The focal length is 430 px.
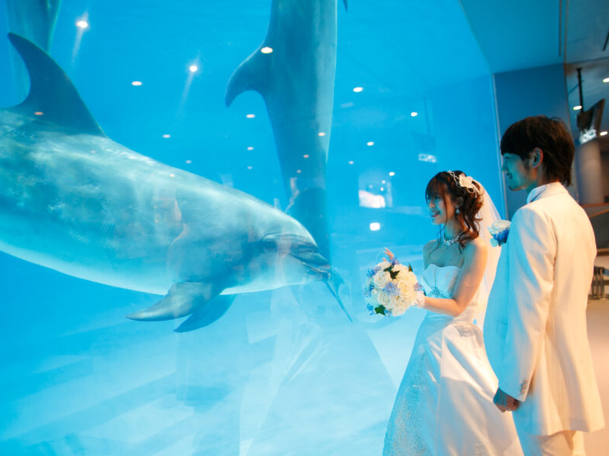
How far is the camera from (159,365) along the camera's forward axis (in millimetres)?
2898

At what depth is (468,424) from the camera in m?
2.31

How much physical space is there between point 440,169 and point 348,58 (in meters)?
1.78

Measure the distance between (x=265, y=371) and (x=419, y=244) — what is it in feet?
7.29

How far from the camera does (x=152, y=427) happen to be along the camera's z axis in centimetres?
286

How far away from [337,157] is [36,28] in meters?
2.43

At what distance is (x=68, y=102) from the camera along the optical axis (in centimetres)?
276

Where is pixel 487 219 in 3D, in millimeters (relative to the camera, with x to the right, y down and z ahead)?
(1279, -59, 2976)

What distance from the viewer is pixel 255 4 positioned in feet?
12.1

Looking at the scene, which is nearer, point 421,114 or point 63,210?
point 63,210

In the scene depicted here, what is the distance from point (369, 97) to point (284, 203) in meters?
1.78

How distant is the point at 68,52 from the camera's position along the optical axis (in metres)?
2.90

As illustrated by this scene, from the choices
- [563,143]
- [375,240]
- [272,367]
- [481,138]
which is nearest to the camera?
[563,143]

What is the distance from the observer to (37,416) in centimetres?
264

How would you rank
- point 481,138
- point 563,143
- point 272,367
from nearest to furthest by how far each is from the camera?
point 563,143, point 272,367, point 481,138

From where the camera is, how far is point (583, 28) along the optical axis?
22.7 feet

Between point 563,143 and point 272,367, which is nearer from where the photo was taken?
point 563,143

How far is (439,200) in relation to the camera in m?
2.64

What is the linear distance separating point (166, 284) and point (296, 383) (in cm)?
137

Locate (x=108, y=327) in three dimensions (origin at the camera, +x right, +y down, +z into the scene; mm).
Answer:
(-1244, 635, 2786)

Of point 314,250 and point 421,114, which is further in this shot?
point 421,114

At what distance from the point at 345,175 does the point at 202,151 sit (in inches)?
57.4

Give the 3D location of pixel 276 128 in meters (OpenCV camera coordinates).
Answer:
(-0.22, -0.81, 3.53)
